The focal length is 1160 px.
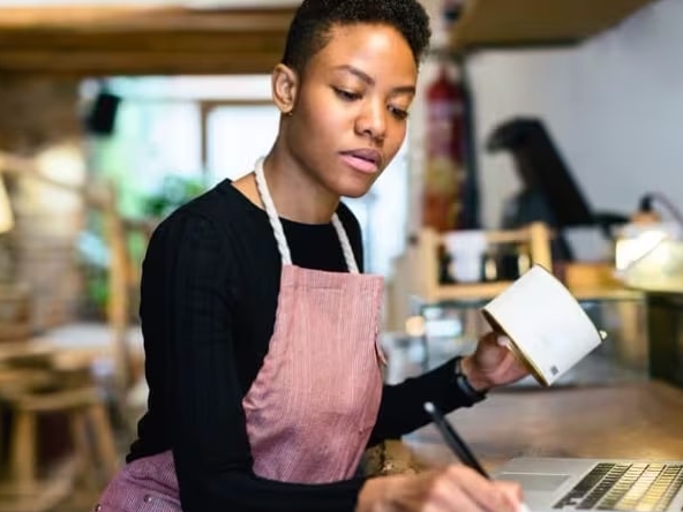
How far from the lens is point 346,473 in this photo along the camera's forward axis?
125cm

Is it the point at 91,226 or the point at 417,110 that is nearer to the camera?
the point at 417,110

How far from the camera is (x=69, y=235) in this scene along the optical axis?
9699mm

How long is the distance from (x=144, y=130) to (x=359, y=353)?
9480 mm

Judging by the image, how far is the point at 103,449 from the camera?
5716 millimetres

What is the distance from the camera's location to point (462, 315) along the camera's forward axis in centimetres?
206

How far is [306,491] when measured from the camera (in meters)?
1.01

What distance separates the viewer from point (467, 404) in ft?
4.81

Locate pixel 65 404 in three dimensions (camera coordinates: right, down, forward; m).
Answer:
(-1.29, 0.69, 5.49)

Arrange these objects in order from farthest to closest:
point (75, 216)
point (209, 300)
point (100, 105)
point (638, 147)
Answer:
point (75, 216) → point (100, 105) → point (638, 147) → point (209, 300)

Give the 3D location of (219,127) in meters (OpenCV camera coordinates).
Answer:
(-1.11, -1.17, 10.65)

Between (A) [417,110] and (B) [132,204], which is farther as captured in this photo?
(B) [132,204]

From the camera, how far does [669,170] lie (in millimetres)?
3837

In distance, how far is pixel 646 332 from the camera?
209 cm

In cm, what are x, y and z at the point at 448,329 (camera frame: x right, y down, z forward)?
(19, 13, 205)

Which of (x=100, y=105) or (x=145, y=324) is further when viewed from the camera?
(x=100, y=105)

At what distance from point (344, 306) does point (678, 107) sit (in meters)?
2.87

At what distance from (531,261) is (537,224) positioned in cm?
25

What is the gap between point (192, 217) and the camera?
3.76 feet

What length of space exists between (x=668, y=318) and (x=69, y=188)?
3970mm

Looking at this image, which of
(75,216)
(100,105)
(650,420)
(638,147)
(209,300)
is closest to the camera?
(209,300)

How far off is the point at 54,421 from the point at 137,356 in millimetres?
792

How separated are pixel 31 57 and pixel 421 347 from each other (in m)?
6.24
